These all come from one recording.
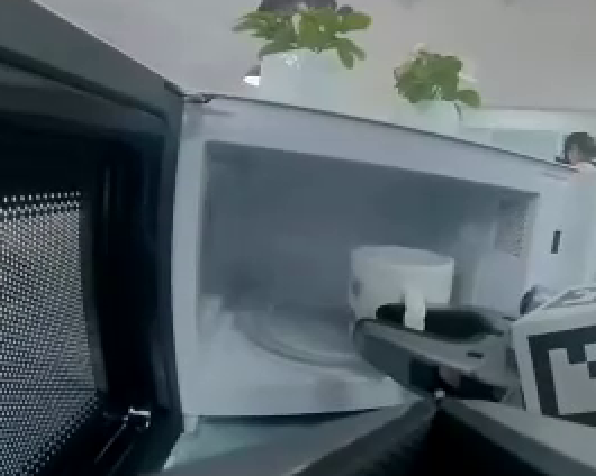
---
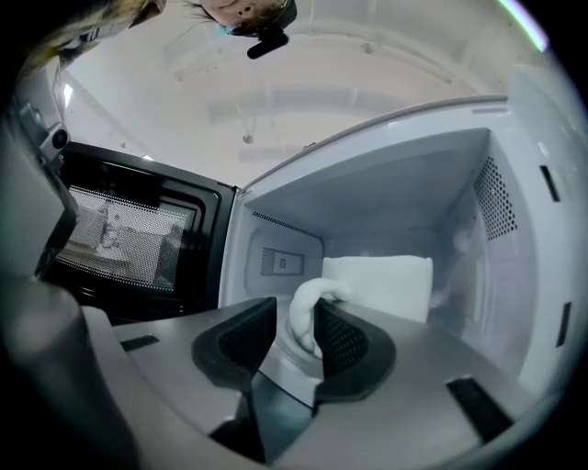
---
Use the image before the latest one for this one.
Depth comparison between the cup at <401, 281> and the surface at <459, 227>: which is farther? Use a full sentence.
Of the cup at <401, 281> and the surface at <459, 227>, the one farther from the camera is the surface at <459, 227>.
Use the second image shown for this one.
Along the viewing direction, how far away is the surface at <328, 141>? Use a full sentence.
Measured from the camera, the surface at <328, 141> is 116 mm away.
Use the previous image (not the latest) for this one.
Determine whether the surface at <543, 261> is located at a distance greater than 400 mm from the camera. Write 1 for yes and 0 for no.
0
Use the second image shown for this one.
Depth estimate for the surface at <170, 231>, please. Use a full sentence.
The z-distance from the camera to the surface at <170, 231> is 155 mm.
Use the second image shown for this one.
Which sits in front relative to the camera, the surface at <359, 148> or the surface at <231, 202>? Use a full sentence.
In the depth comparison of the surface at <359, 148> and the surface at <231, 202>, the closer one is the surface at <359, 148>.
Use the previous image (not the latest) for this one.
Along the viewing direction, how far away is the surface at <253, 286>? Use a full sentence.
The camera sees the surface at <253, 286> at a depth of 501 mm.
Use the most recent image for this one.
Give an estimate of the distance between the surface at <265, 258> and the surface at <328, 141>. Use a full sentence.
A string stretched from the surface at <265, 258> to the surface at <328, 141> would measure 216 mm.
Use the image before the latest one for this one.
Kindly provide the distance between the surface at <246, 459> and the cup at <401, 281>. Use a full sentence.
The cup at <401, 281> lies at a distance from the surface at <246, 459> of about 216 mm.
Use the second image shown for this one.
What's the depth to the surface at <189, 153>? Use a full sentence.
The surface at <189, 153> has a depth from the camera of 2121 mm.
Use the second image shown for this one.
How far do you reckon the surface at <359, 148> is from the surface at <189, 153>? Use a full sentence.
The distance from the surface at <359, 148> to the surface at <189, 153> is 3257 mm.
